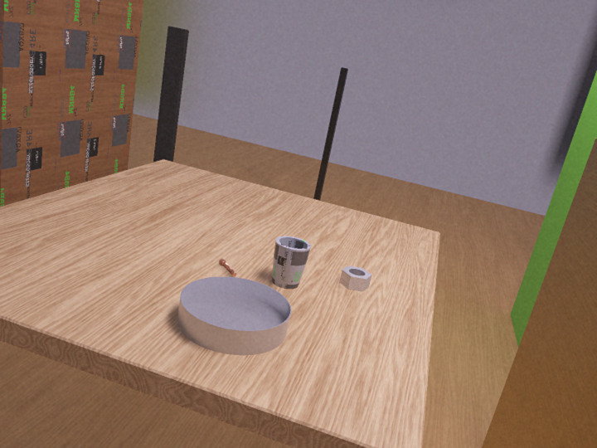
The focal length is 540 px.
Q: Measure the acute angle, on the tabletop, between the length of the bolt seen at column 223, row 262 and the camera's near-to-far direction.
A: ~36 degrees
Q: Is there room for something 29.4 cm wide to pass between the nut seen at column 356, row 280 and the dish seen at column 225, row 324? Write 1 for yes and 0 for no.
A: 0
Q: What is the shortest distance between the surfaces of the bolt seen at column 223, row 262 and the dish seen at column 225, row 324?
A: ~6.0 cm
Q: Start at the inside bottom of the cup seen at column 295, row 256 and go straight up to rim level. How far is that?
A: ~5.5 cm
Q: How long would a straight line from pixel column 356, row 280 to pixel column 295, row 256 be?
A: ~10.7 cm
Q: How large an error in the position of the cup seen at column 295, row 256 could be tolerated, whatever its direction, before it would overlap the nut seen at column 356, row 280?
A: ~6.4 cm
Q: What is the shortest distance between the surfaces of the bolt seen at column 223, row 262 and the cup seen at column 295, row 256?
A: ~4.9 cm
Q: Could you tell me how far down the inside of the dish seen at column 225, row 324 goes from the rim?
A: ~2.2 cm
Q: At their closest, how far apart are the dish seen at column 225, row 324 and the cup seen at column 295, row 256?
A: ~6.2 cm
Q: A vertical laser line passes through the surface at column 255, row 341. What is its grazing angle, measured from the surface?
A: ~0 degrees
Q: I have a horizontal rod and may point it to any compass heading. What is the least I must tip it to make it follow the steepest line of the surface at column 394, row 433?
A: ~0 degrees
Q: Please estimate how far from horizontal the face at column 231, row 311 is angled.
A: ~0 degrees
